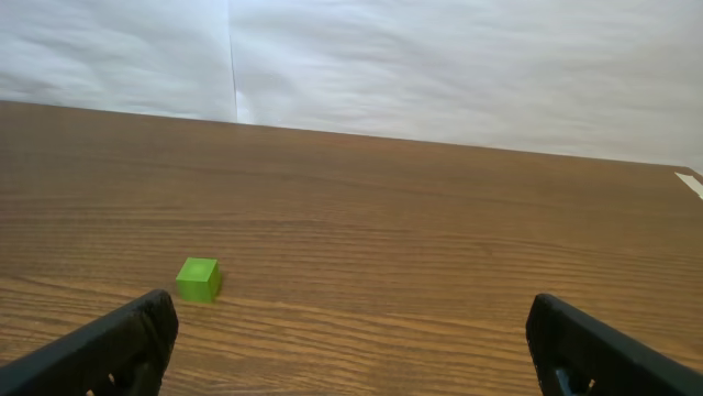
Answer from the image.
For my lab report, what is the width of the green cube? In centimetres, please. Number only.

3.4

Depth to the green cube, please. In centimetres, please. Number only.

29.5

